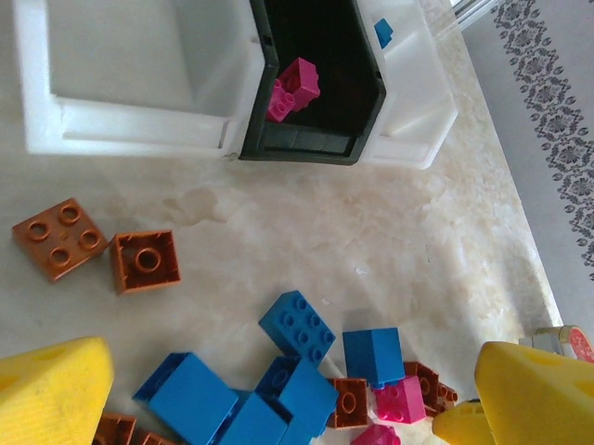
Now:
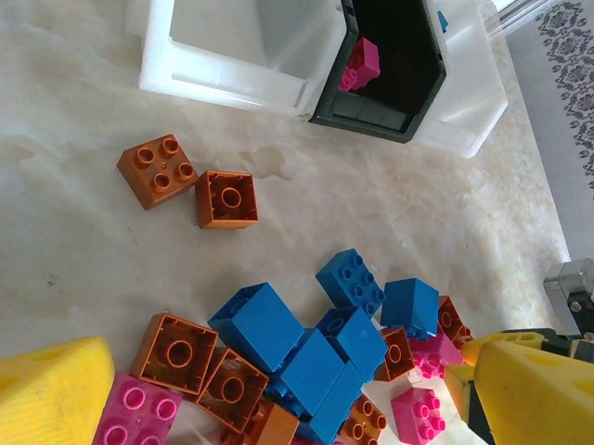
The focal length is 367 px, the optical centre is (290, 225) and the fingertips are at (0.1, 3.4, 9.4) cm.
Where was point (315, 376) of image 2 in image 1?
out of view
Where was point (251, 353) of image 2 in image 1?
[176, 434]
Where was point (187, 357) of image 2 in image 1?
out of view
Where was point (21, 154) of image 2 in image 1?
out of view
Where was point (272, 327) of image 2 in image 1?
[199, 401]
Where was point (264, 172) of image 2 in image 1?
[193, 218]
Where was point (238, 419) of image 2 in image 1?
out of view
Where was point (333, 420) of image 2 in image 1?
out of view
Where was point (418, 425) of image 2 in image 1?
out of view
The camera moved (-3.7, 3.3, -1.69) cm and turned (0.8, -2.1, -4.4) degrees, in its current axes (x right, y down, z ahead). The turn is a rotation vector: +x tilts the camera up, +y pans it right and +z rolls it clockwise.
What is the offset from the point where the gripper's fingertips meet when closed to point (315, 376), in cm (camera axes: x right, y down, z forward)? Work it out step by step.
Same point in image 1: out of view, so can't triangulate
Estimated depth ≈ 21.2 cm
Right of the camera = (x − centre x) × depth / focal length = (315 − 290) × 21.2 / 367 = 1.4 cm
Down from the camera = (y − centre y) × depth / focal length = (376 − 225) × 21.2 / 367 = 8.7 cm
Offset = (right, down, depth) − fingertips = (1.4, 8.7, 21.2) − (0.1, 3.4, 9.4) = (1.3, 5.3, 11.8) cm
If I closed now, would that point be between the fingertips? no
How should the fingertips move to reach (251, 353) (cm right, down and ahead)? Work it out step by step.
Same point in image 1: (176, 434)
Lens distortion: small
Corrected for the turn = (176, 434) rotated by (-0.8, 2.1, 4.4) degrees = (174, 430)
Shift in x = 174 − 251 = -77 px
Pixels from centre = 174 − 290 = -116 px
Depth = (focal length × move right − pixels from centre × move ahead) / shift = (367 × (-3.7) − (-116) × (-1.69)) / (-77) = (-1357.9 − 196.04) / (-77) = -1553.94 / (-77) = 20.2 cm
Right of the camera = (x − centre x) × depth / focal length = (251 − 290) × 20.2 / 367 = -2.1 cm
Down from the camera = (y − centre y) × depth / focal length = (353 − 225) × 20.2 / 367 = 7.0 cm
Offset = (right, down, depth) − fingertips = (-2.1, 7.0, 20.2) − (0.1, 3.4, 9.4) = (-2.2, 3.6, 10.8) cm
If I closed now, would that point be between the fingertips? no
